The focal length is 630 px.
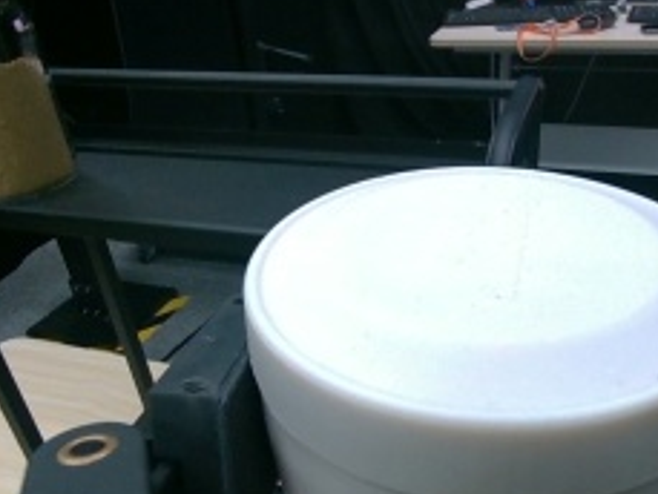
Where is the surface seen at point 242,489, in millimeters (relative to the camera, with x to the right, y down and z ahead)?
(-10, 28, 73)

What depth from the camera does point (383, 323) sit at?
63 mm

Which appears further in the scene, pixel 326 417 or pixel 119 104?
pixel 119 104

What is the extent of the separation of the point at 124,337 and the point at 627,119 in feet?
6.156

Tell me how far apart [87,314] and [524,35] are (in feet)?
4.410

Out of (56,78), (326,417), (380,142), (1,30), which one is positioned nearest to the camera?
(326,417)

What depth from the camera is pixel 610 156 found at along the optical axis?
195.1 cm

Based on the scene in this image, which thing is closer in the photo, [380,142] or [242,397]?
[242,397]

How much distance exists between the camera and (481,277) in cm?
6.8

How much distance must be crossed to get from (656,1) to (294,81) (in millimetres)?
1797

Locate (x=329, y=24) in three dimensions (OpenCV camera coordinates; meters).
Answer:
(0.009, -0.797, 2.308)

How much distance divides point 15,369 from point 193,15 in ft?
4.108

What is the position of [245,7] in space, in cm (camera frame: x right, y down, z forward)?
(-21.0, -62.7, 171.6)

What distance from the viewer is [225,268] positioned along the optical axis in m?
2.142

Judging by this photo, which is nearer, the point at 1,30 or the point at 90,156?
the point at 1,30

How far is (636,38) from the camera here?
55.11 inches

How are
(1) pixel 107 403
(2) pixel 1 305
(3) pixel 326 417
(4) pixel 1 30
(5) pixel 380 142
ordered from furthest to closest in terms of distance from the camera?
(2) pixel 1 305 > (1) pixel 107 403 > (5) pixel 380 142 > (4) pixel 1 30 > (3) pixel 326 417

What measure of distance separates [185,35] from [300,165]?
1565mm

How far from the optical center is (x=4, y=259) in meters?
1.917

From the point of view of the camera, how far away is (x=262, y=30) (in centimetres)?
182.1

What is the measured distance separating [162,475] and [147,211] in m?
0.240

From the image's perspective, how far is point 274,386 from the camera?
65mm

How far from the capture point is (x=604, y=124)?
199.1 centimetres
